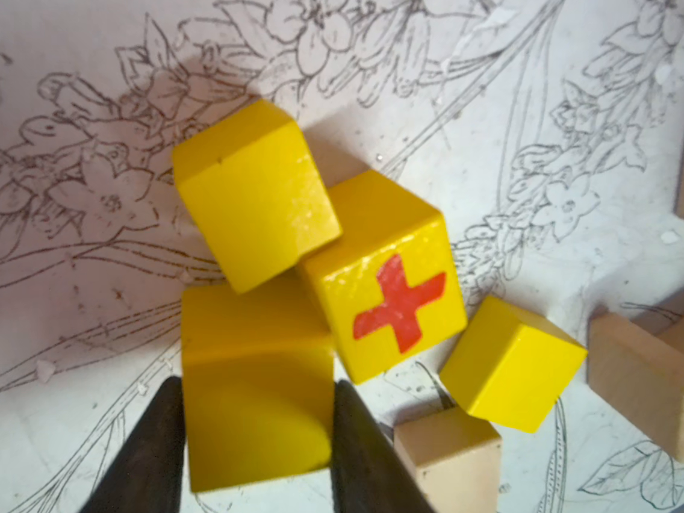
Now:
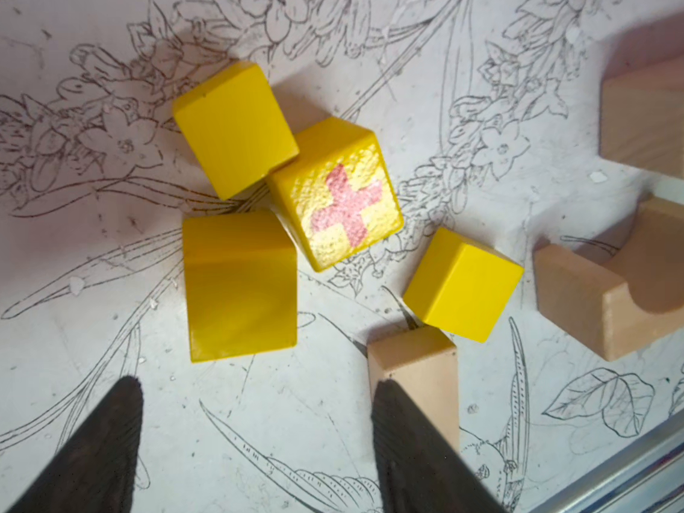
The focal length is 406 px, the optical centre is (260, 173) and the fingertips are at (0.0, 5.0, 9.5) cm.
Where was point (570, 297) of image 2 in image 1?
[637, 382]
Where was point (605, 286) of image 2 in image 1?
out of view
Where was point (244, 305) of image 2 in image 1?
[260, 416]
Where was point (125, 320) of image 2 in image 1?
[106, 409]
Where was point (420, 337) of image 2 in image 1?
[459, 425]
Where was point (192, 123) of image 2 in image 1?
[202, 195]
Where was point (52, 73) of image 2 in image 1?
[13, 110]
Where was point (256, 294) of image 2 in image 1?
[276, 402]
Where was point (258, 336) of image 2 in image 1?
[276, 456]
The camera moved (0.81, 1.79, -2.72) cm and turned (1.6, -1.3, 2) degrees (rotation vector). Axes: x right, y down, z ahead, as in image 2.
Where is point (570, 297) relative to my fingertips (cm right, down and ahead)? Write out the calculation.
Same point in image 1: (637, 382)
Lens distortion: small
Corrected for the turn = (637, 382) rotated by (-1.6, 1.3, -2) degrees = (668, 387)
Parallax in x = 668 - 570 = 98 px
Pixels from centre = 668 - 260 = 408 px
Depth = (focal length · move right - pixels from centre · move ahead) / parallax = (406 · 0.81 - 408 · (-2.72)) / 98 = (328.86 - (-1109.76)) / 98 = 1438.62 / 98 = 14.7 cm
Right of the camera ≈ 11.3 cm
Down from the camera ≈ 4.2 cm
From the fingertips = (right, down, depth) - fingertips = (11.3, 4.2, 14.7) - (0.0, 5.0, 9.5) = (11.3, -0.8, 5.2) cm
Is that point where the fingertips would close? no
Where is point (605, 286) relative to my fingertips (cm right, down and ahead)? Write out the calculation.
Same point in image 1: out of view, so can't triangulate
Depth by eye ≈ 13.8 cm
Right of the camera ≈ 11.8 cm
Down from the camera ≈ 3.6 cm
From the fingertips = (right, down, depth) - fingertips = (11.8, 3.6, 13.8) - (0.0, 5.0, 9.5) = (11.8, -1.4, 4.3) cm
Is that point where the fingertips would close? no
